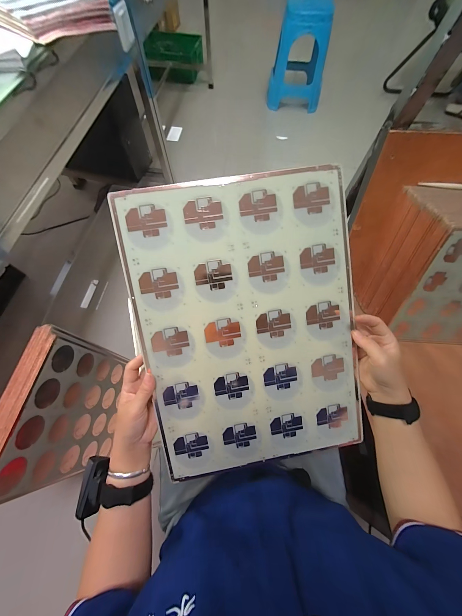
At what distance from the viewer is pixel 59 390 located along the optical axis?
0.55 m

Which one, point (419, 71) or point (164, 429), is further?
point (419, 71)

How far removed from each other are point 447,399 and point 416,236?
1.344 ft

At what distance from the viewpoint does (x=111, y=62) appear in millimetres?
650

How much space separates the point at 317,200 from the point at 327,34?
1720 mm

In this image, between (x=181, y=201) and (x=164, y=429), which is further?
(x=164, y=429)

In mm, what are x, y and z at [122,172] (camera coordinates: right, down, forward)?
(-509, -635, 1071)

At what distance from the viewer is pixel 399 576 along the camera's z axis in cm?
21.4

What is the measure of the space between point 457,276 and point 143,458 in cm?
74.4

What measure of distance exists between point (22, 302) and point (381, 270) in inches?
57.16

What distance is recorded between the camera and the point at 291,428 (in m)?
0.38

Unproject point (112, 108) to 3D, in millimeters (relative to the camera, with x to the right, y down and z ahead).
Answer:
(-459, -774, 888)

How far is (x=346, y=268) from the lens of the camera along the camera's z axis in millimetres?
352

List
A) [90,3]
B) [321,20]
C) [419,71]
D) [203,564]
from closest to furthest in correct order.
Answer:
1. [203,564]
2. [419,71]
3. [90,3]
4. [321,20]

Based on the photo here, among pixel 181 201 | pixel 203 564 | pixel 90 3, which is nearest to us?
pixel 203 564

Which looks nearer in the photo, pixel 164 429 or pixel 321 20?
pixel 164 429

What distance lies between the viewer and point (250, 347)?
0.35m

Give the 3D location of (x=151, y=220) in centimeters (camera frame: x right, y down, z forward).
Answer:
(-11.0, -12.1, 31.8)

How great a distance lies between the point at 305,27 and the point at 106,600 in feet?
7.29

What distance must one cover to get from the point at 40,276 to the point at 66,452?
34.63 inches

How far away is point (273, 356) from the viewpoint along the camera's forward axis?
0.36 metres

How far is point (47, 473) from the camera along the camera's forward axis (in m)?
0.55

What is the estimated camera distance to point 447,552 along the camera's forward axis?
253mm
